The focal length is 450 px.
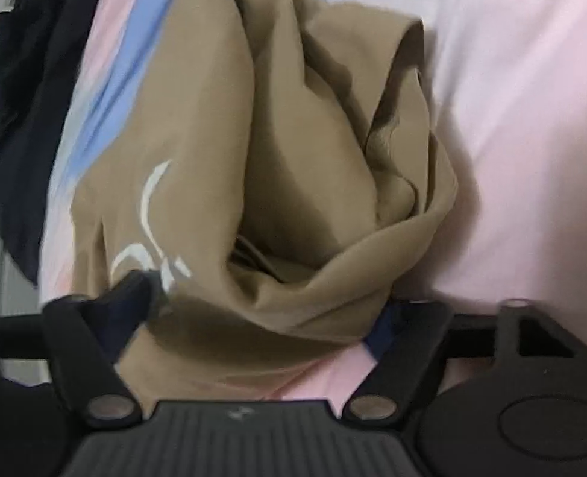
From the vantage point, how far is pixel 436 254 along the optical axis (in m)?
0.13

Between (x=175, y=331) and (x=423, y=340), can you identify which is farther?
(x=175, y=331)

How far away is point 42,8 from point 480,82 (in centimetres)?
59.5

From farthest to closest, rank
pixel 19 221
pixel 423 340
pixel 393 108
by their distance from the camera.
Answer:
1. pixel 19 221
2. pixel 393 108
3. pixel 423 340

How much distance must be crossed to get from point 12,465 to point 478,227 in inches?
4.75

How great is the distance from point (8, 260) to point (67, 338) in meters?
1.41

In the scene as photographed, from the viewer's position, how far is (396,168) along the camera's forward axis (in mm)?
134

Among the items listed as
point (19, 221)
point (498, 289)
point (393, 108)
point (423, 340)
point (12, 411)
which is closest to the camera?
point (12, 411)

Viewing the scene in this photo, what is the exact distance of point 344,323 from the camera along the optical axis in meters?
0.11

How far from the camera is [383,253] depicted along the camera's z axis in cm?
10.7

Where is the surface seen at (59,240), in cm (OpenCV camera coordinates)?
(-24.2, 0.8, 42.4)

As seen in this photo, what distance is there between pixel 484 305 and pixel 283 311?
5.5cm

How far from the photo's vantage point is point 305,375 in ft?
0.46

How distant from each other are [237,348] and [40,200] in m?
0.54

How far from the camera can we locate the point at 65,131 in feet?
1.70

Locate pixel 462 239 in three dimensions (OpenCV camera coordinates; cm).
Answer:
(4.9, 0.1, 12.4)

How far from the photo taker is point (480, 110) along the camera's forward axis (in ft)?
0.40

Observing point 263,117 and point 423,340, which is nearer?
point 423,340

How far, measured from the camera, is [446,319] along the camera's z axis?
0.293 feet

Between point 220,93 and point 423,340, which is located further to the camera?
point 220,93

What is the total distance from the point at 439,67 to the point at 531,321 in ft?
0.29

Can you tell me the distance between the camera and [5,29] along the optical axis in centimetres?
46.2

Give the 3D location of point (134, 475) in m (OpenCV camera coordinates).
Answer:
(-0.018, 0.030, 0.048)
